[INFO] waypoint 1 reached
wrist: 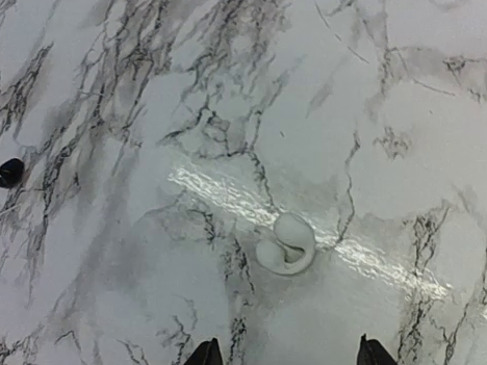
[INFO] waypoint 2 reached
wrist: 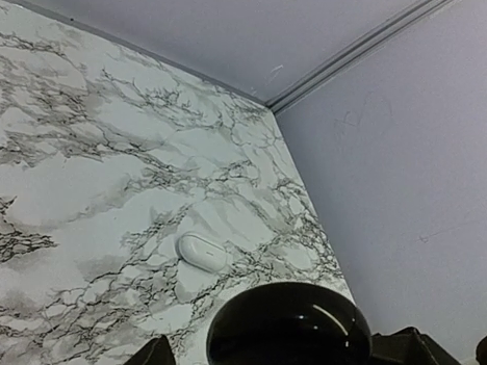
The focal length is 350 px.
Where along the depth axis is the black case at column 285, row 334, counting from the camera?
The camera is 8.3cm from the black case at column 285, row 334.
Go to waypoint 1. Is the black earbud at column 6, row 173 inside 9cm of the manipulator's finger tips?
no
